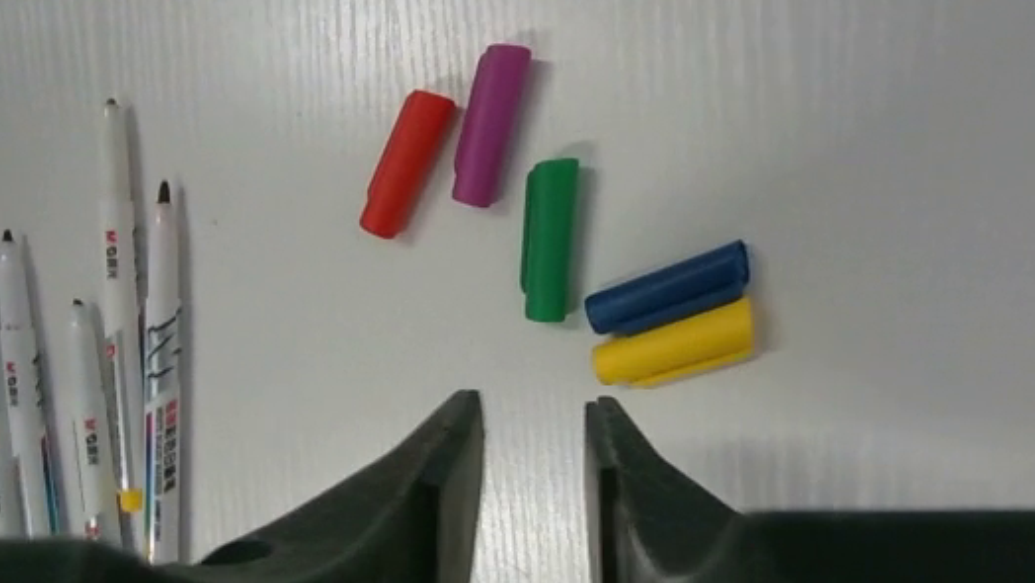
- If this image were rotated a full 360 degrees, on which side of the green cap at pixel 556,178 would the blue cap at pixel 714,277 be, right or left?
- right
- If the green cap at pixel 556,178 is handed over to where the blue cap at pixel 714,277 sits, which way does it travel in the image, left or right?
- right
